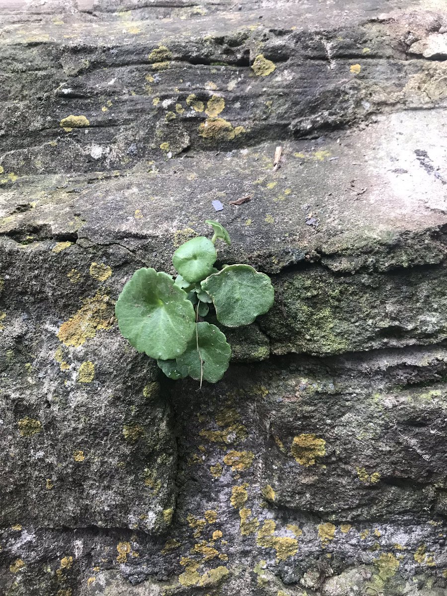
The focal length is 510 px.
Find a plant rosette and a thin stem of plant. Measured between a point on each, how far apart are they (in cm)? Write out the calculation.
Plant rosette: at (186, 307), depth ≈ 26.1 cm
Thin stem of plant: at (197, 344), depth ≈ 27.5 cm
Difference in the image plane ≈ 2.1 cm
Depth difference = 27.5 − 26.1 = 1.4 cm
Straight-line distance = √(difference in the image plane² + depth difference²) = √(2.1² + 1.4²) = 2.5 cm
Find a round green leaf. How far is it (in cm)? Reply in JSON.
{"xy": [155, 314], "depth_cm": 26.5}
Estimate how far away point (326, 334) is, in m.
0.287
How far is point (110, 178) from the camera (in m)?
0.349
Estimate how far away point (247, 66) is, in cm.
36.5
